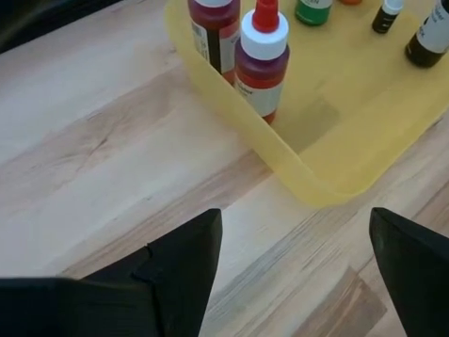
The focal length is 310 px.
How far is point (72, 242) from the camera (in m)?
0.210
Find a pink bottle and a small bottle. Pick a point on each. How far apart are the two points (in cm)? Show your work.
Pink bottle: pixel (215, 11), depth ≈ 18.8 cm
Small bottle: pixel (263, 48), depth ≈ 16.8 cm
Gap across the image ≈ 4.4 cm
Depth gap = 18.8 - 16.8 = 2.0 cm
Total distance = √(gap across the image² + depth gap²) = √(4.4² + 2.0²) = 4.8 cm
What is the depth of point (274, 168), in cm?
24.0
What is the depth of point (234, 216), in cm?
22.9
